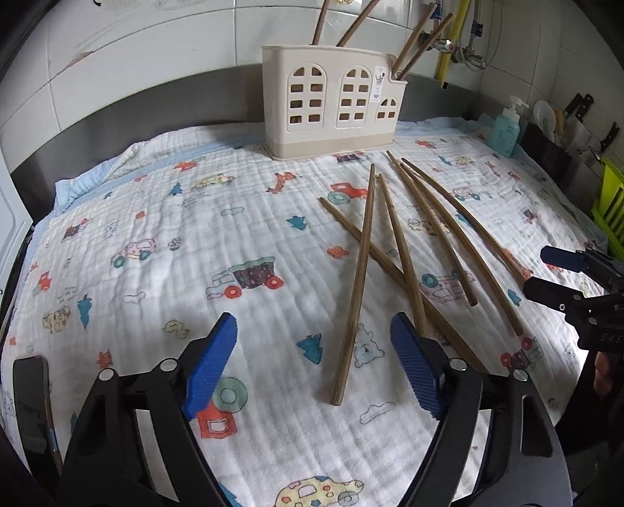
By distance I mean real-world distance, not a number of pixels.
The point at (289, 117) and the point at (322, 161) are 2.7 inches apart.
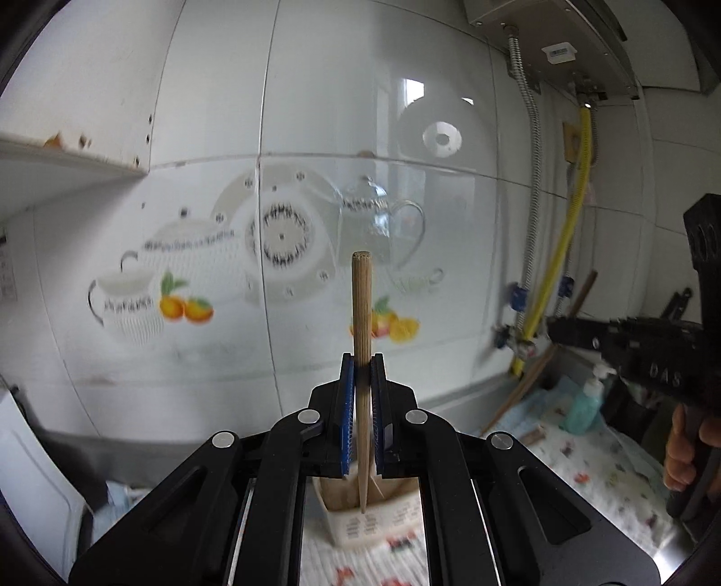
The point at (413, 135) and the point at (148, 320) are 15.0 inches apart.
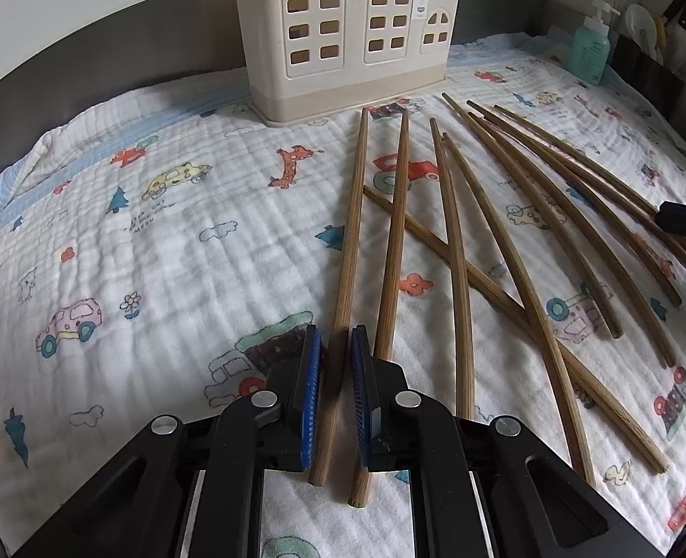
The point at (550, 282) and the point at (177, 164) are 9.5 inches apart.
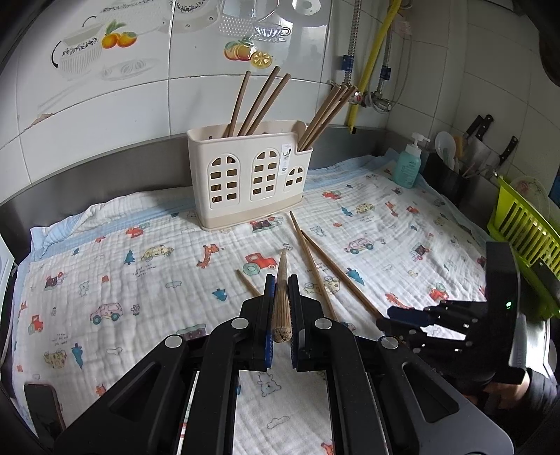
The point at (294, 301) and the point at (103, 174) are 15.3 inches apart.
